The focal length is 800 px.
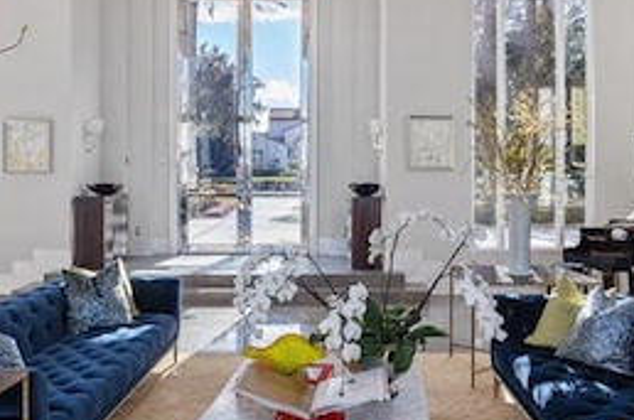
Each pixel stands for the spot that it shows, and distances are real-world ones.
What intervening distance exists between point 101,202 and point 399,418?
6274 mm

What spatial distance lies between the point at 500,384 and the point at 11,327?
9.14 ft

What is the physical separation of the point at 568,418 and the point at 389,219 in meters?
5.79

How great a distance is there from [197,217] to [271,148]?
1331 mm

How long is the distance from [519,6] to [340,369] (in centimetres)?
679

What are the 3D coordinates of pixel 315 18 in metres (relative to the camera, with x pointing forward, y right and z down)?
(10.16, -0.01, -2.46)

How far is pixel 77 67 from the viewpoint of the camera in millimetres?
9112

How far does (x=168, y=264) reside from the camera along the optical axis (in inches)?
375

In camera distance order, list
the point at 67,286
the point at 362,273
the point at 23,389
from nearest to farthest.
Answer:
the point at 23,389 → the point at 67,286 → the point at 362,273

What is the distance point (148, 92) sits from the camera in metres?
10.2

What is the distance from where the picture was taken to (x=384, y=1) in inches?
354

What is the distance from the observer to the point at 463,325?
6865mm

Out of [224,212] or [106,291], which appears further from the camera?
[224,212]

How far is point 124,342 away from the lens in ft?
14.9

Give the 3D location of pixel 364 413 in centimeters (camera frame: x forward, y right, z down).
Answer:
(338, 20, 84)

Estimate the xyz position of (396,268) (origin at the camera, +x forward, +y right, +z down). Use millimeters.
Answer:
(8781, 872, 631)

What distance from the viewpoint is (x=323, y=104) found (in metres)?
10.2

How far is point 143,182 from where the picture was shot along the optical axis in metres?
10.3

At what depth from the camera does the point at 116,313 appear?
16.5ft

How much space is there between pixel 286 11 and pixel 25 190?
3.96 meters

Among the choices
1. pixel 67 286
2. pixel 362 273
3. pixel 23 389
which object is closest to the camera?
pixel 23 389

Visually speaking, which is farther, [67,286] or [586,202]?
[586,202]
